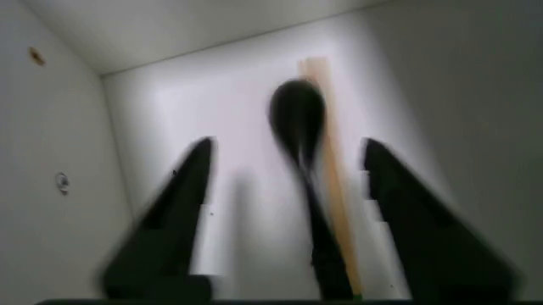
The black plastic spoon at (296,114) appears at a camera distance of 6.8 inches.
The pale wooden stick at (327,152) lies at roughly 7.7 inches from the camera.
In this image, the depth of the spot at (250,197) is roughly 7.4 inches.
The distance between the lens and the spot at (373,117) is 8.0 inches.
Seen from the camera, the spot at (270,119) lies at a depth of 7.4 inches.
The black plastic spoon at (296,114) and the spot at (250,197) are 2.5 inches apart.
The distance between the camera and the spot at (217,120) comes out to 7.8 inches.
